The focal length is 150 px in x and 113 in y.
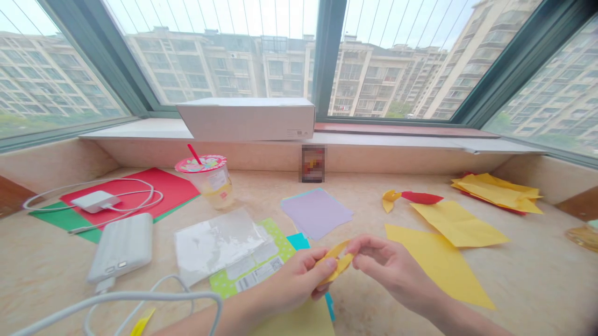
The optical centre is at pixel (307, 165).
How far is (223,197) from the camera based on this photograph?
37.8 cm

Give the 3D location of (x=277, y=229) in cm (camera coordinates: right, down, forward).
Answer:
(-6.8, 19.7, 34.1)

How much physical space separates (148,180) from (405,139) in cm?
92.4

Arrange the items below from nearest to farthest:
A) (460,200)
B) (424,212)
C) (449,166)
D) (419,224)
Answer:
(419,224), (424,212), (460,200), (449,166)

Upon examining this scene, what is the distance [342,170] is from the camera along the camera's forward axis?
60.1cm

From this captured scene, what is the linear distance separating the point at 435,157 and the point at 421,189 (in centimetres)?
18.2

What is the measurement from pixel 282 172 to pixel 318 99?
1.457 ft

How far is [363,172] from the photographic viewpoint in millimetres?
604

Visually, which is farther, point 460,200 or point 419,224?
point 460,200

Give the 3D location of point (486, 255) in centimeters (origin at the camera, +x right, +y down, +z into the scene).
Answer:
(38.0, 25.2, 31.1)

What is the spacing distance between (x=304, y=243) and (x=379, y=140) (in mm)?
498

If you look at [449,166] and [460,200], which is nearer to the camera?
[460,200]

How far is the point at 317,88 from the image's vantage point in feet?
2.01

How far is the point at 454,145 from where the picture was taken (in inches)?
20.92

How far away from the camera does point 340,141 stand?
53.3cm

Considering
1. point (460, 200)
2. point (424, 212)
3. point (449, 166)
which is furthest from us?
point (449, 166)

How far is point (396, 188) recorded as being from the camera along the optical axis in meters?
0.52

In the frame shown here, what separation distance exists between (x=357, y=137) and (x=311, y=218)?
40.8 centimetres

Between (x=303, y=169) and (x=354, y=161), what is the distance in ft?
0.66

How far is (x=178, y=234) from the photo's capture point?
318 mm

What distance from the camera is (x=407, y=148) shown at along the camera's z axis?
20.88 inches

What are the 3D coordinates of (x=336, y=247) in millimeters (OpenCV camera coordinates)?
(48, 175, 236)
